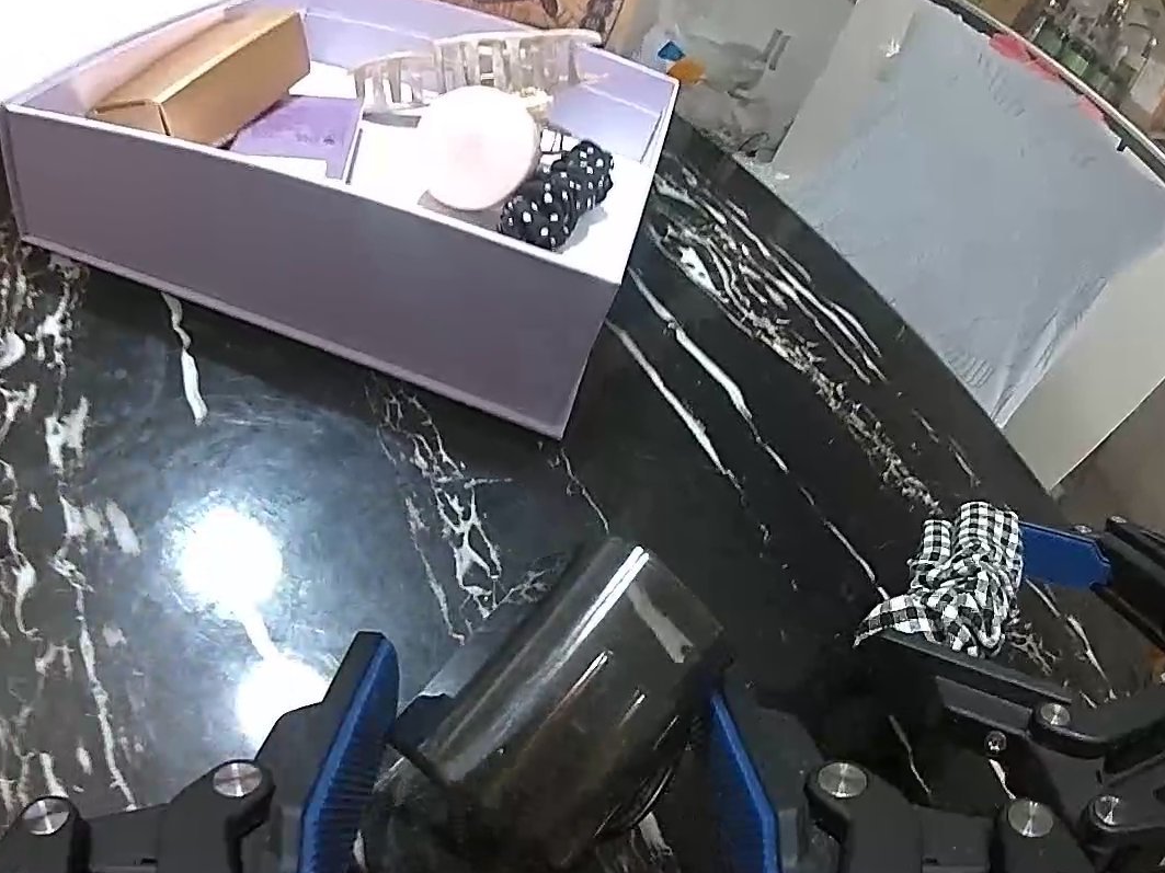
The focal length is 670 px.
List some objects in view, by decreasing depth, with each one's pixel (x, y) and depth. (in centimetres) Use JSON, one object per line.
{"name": "small purple box", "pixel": [326, 129], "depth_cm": 24.9}
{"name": "black polka dot scrunchie", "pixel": [547, 208], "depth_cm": 23.9}
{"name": "brown cardboard box", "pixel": [214, 83], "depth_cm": 21.0}

